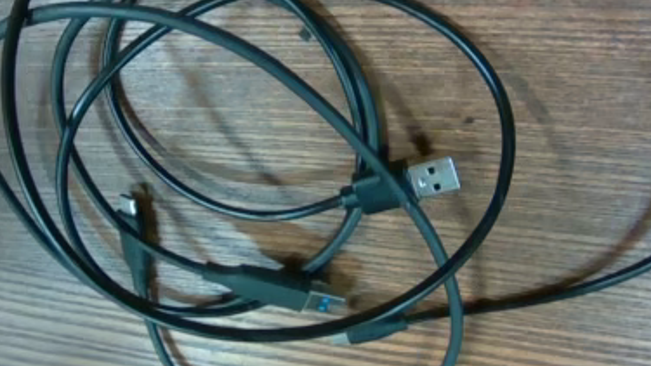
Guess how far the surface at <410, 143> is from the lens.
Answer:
177 millimeters
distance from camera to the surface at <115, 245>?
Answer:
217 millimeters
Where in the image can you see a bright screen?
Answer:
No bright screen in view, so I can't say.
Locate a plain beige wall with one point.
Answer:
I'd need a view that shows the plain beige wall, and this one doesn't.
